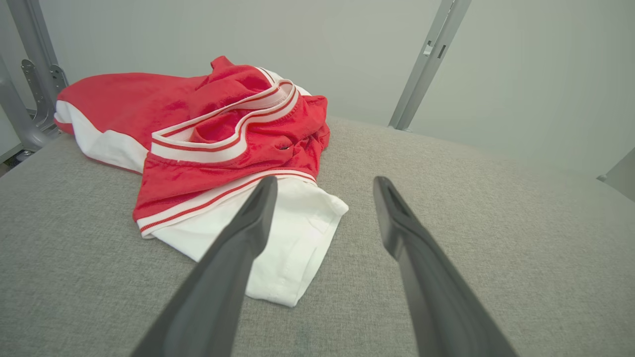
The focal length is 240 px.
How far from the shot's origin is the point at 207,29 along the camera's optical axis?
0.616 m

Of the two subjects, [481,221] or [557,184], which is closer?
[481,221]

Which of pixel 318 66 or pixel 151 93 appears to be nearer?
pixel 151 93

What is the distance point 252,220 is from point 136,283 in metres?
0.146

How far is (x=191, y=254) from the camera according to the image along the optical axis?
18.1 cm

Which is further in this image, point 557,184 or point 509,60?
point 509,60

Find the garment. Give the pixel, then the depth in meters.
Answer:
(213, 144), 0.212 meters

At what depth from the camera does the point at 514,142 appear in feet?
2.772

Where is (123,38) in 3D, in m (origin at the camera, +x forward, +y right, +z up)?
(0.616, -0.511, 0.349)

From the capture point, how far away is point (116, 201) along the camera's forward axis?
0.209m

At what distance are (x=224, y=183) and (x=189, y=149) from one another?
44mm

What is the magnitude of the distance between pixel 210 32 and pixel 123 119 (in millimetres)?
481

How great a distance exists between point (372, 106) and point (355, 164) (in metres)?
0.492

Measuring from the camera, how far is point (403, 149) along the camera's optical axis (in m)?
0.391

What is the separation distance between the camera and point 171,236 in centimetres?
18.7

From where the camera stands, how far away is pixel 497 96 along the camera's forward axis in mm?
743

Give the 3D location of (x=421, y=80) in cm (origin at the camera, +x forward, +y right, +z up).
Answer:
(71.6, 30.9, 26.7)

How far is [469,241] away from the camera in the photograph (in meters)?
0.256
